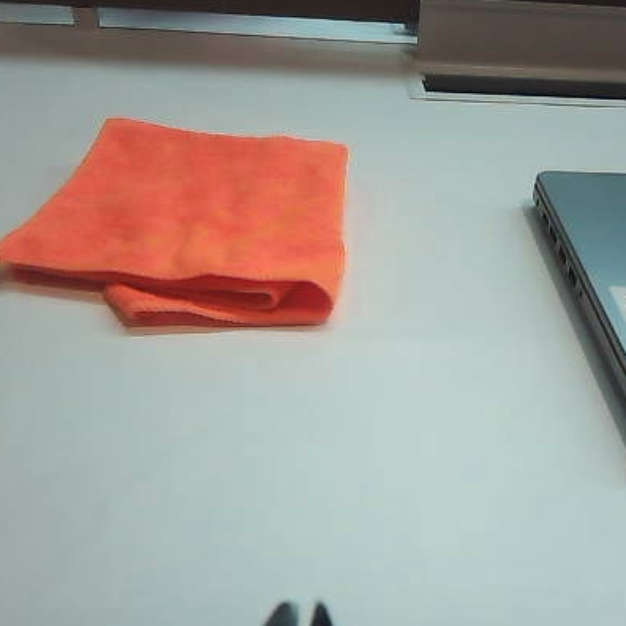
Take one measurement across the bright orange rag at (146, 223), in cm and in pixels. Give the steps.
True size ≈ 16.2 cm
Edges: (38, 211), (341, 246)
Apparent size = sqrt((341 - 38)^2 + (246 - 211)^2) = 305 px
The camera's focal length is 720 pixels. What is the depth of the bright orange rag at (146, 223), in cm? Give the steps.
Depth = focal length * true size / apparent size = 720 * 16.2 / 305 = 38.2 cm
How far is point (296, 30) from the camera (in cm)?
72.1
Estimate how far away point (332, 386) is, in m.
0.31
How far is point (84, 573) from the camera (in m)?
0.23
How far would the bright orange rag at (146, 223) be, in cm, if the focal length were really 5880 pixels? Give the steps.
Depth = focal length * true size / apparent size = 5880 * 16.2 / 305 = 312.3 cm
